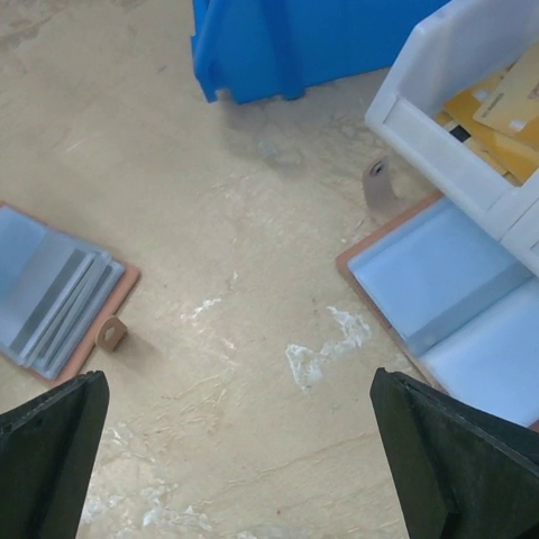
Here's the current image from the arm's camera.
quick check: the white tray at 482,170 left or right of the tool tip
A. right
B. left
A.

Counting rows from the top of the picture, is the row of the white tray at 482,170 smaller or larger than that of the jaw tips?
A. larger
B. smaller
B.

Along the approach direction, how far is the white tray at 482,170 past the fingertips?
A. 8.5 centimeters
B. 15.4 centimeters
B.

